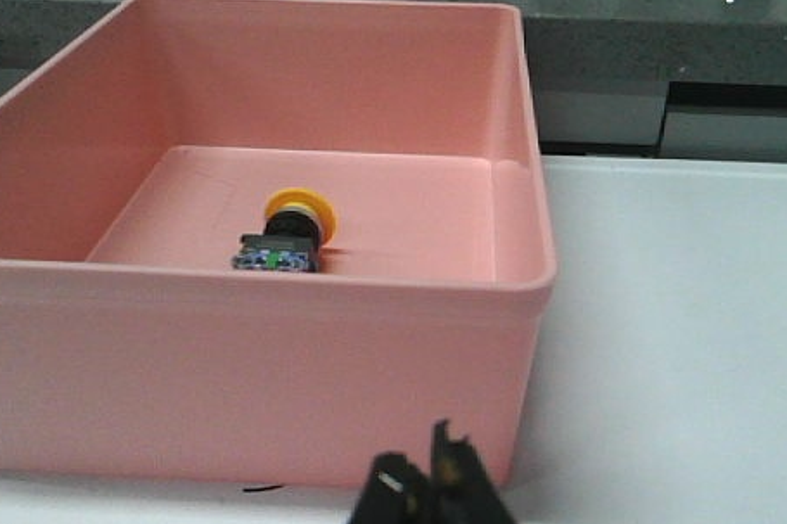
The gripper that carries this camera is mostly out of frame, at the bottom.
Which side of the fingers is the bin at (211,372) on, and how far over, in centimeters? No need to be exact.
7 centimeters left.

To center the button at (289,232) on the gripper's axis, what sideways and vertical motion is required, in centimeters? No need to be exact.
7 centimeters left, 6 centimeters down.

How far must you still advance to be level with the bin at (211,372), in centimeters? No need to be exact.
16 centimeters.

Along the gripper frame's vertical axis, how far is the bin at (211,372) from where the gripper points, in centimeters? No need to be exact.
6 centimeters down.

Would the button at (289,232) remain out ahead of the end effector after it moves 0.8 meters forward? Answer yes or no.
No.

